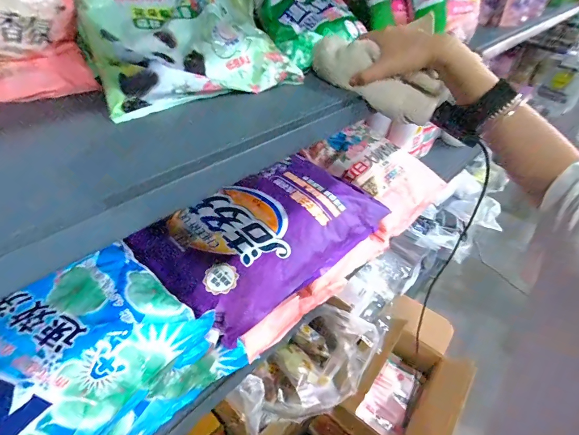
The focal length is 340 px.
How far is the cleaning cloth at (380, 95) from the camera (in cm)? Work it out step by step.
Endpoints: (315, 46), (437, 106)
Physical span ≈ 18.8 cm
Span in the image = sqrt((437 - 315)^2 + (106 - 46)^2) = 136 px
Depth = focal length * physical span / span in the image = 340 * 18.8 / 136 = 47.0 cm
